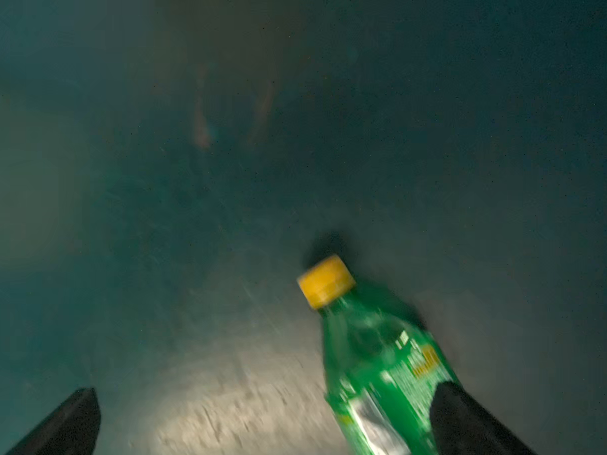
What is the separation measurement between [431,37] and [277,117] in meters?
0.102

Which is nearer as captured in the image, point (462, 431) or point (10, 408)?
point (462, 431)

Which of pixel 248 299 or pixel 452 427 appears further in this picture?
pixel 248 299

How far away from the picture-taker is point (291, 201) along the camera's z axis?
22.7 centimetres

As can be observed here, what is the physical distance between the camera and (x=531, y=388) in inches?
8.58

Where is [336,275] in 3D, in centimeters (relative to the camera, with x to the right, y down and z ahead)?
(1.7, 2.5, 20.0)

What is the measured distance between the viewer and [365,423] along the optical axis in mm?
180

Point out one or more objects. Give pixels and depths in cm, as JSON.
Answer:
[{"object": "yellow cap", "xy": [327, 283], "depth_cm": 19.9}]

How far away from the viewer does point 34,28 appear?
241 mm

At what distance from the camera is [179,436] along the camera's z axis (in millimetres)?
237

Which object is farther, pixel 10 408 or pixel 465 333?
pixel 10 408

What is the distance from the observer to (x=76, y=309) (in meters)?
0.244

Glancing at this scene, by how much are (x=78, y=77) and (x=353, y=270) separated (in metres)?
0.248

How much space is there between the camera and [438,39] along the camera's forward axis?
21.7 centimetres

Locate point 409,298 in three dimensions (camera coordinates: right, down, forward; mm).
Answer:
(63, 40, 222)

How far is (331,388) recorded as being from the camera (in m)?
0.198

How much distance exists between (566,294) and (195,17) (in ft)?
0.931

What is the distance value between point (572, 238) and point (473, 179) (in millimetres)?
59
